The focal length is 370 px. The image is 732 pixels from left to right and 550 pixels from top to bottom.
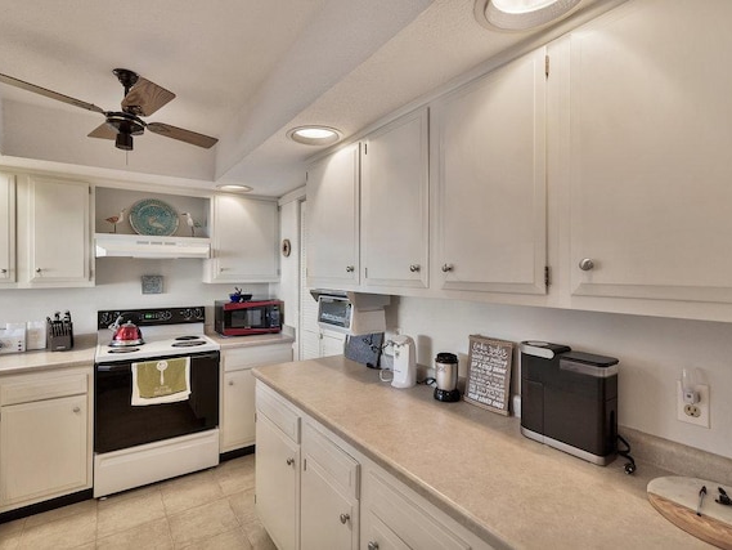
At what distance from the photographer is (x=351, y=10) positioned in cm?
135

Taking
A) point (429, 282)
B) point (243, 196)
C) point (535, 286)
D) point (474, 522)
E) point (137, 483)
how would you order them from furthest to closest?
1. point (243, 196)
2. point (137, 483)
3. point (429, 282)
4. point (535, 286)
5. point (474, 522)

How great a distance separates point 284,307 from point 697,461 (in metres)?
2.97

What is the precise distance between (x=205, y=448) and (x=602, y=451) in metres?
2.72

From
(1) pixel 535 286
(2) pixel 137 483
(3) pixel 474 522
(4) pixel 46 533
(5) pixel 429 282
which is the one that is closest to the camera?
(3) pixel 474 522

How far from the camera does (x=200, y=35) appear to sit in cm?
166

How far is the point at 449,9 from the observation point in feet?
3.44

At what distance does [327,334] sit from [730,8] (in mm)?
2545

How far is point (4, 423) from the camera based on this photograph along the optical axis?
87.0 inches

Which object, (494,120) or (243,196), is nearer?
(494,120)

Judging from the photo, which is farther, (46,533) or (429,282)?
(46,533)

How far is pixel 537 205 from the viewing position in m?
1.16

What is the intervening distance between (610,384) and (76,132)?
128 inches

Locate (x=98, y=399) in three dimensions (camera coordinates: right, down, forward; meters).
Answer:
(-1.82, 0.85, 2.46)

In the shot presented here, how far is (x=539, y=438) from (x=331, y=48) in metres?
1.65

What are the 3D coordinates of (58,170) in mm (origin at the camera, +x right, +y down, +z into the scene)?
(-2181, -738, 2567)

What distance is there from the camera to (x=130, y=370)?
2.52 metres

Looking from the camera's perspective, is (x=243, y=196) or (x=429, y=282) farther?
(x=243, y=196)

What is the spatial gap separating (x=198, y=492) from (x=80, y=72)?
107 inches

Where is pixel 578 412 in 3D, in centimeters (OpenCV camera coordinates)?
(68, 44, 120)

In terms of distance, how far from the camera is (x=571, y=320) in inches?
54.3

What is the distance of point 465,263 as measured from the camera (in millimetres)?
1386

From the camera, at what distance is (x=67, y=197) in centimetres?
265
